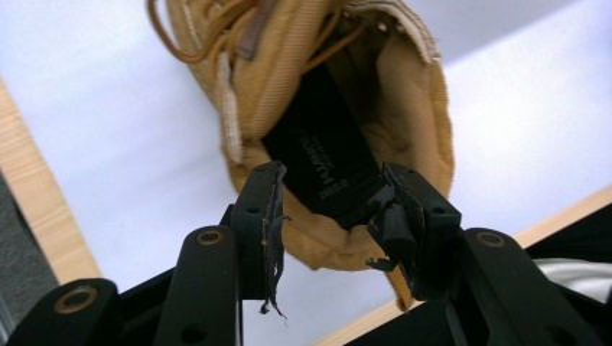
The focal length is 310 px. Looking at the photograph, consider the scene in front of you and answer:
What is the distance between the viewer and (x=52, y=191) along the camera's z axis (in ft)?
0.879

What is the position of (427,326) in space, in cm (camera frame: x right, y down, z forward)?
(11.5, 14.5, 29.4)

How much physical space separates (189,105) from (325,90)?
0.119m

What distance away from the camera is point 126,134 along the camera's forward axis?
10.11 inches

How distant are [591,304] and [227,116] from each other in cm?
11.0

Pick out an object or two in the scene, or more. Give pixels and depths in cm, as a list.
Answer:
- black insole label (325, 152): 21.3 cm

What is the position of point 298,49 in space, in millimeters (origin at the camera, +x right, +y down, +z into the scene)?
(-3, -42, 107)

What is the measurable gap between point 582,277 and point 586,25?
0.259 metres

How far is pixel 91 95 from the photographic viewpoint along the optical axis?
25.5 cm

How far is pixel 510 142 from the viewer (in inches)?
10.97

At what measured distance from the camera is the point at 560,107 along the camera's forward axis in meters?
0.282

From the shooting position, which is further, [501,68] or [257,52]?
[501,68]

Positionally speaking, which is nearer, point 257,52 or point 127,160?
point 257,52

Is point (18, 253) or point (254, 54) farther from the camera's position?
point (18, 253)

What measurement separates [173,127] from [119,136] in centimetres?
4.5

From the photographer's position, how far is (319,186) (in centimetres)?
21.2

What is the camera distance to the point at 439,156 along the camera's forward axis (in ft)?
0.416

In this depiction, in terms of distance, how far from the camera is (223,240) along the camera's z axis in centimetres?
7.1
